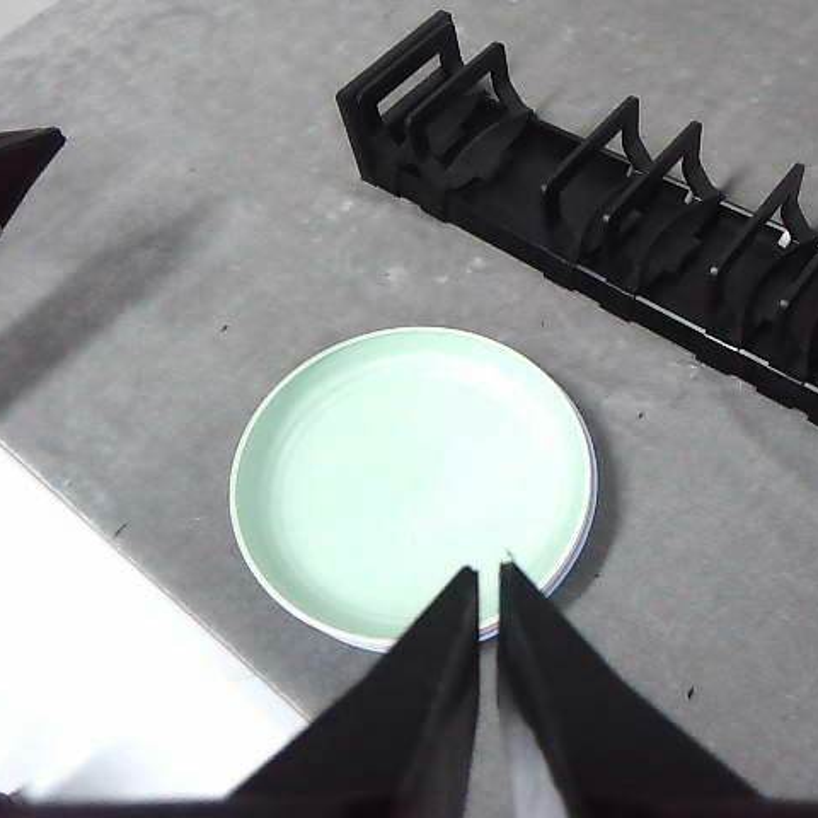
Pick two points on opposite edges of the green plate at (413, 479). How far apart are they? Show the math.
Actual span ≈ 21.1 cm
Opposite edges: (229, 508), (596, 467)
Apparent span = √((596 − 229)² + (508 − 467)²) = 369 px
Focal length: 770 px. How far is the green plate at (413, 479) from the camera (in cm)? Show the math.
Distance from the camera = focal length × actual span ÷ apparent span = 770 × 21.1 ÷ 369 = 44.0 cm
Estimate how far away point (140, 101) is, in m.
0.707
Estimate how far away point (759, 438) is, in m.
0.460
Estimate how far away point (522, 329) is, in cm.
52.3
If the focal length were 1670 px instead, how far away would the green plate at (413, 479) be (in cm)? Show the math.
Distance from the camera = focal length × actual span ÷ apparent span = 1670 × 21.1 ÷ 369 = 95.5 cm
